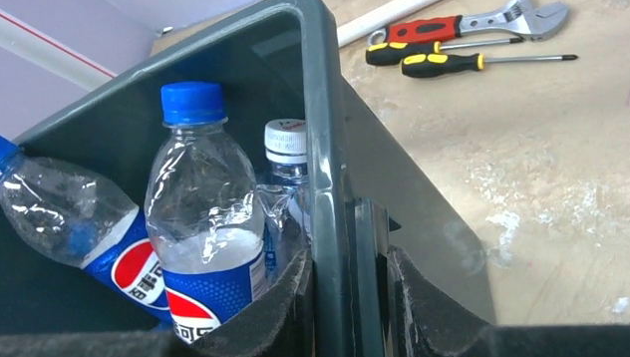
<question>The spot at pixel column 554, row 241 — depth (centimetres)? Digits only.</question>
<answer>38.8</answer>
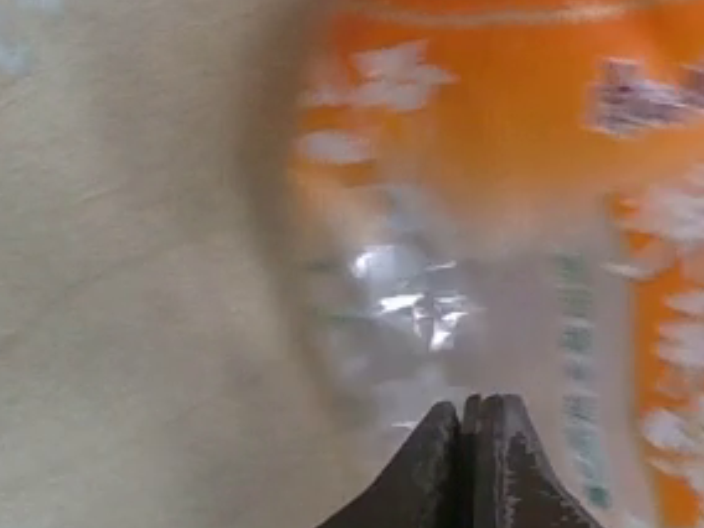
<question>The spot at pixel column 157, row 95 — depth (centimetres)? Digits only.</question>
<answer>16.3</answer>
